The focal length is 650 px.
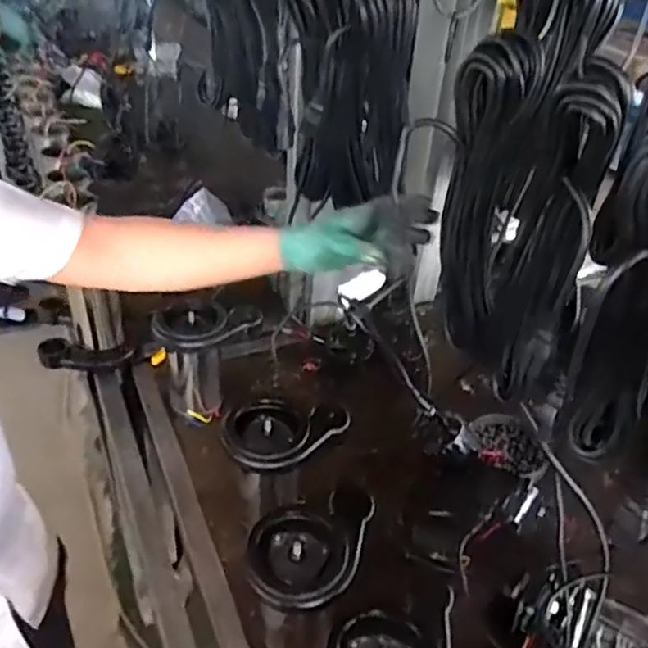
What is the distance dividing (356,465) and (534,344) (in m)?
0.520

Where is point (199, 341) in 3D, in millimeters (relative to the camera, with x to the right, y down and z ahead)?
(-194, 27, 1014)

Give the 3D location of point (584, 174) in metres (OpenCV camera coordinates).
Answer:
(0.207, -0.119, 0.518)

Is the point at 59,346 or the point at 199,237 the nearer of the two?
the point at 199,237

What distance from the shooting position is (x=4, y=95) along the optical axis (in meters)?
2.017

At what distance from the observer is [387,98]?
2.522 ft

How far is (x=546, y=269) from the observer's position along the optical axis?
58.9 centimetres

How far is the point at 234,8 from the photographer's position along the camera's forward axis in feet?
3.404

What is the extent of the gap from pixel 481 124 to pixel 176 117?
1.517 metres

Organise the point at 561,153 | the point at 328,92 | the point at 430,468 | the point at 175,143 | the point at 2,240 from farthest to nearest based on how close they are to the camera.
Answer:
the point at 175,143 → the point at 430,468 → the point at 328,92 → the point at 2,240 → the point at 561,153

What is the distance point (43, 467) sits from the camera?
2.053 meters

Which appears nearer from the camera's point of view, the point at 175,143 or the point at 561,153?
the point at 561,153

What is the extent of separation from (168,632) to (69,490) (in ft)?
4.539

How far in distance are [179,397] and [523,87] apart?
75.7cm

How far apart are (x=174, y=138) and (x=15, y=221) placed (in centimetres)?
127.3

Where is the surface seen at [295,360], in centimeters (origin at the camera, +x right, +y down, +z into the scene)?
(-5.6, 7.1, 127.5)

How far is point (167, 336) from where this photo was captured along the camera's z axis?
1.007 meters

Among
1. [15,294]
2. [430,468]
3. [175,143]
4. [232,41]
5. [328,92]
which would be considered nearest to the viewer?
[328,92]

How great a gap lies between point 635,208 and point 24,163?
5.304ft

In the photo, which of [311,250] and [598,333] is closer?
[598,333]

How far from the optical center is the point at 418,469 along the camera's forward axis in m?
0.984

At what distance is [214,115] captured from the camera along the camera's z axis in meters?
1.976

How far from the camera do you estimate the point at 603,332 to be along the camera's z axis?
534 millimetres
